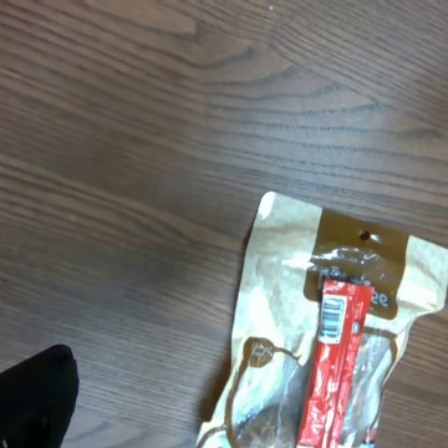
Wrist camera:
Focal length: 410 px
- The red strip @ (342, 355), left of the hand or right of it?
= right
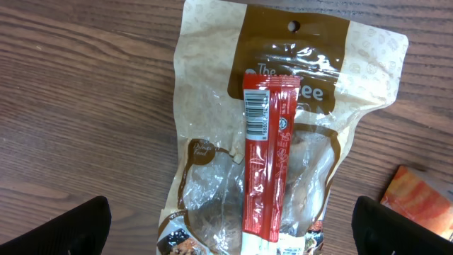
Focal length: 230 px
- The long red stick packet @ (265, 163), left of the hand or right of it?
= right
